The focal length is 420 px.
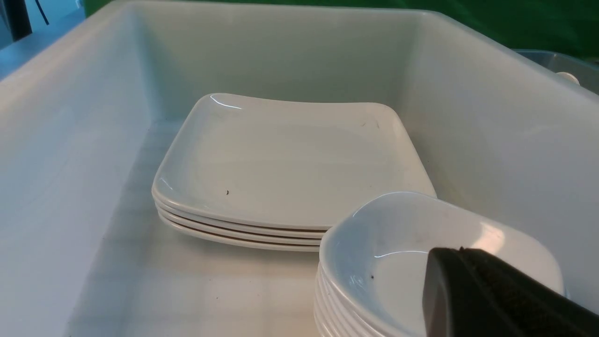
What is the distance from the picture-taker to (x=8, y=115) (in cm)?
22.2

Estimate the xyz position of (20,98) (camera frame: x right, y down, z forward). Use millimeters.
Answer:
(-156, -42, 235)

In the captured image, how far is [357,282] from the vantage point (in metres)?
0.236

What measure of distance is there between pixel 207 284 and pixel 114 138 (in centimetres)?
17.0

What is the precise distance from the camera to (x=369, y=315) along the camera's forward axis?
198mm

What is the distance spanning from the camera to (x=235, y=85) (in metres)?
0.530

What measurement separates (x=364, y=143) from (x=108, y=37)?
260mm

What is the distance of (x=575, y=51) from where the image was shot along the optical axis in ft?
2.133

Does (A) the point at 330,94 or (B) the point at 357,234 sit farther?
(A) the point at 330,94

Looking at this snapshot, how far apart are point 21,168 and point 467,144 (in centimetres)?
36.5

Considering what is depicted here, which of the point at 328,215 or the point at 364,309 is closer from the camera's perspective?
the point at 364,309

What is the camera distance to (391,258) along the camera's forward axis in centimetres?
26.5

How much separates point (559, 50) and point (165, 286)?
65.9cm

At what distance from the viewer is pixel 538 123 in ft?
1.077

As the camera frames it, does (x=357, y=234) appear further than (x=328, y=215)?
No

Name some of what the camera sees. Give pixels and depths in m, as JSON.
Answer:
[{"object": "dishes", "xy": [389, 252], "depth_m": 0.267}]

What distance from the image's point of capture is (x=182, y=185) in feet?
1.139

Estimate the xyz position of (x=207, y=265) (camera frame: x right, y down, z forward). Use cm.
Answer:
(-7.0, 6.8, 31.6)
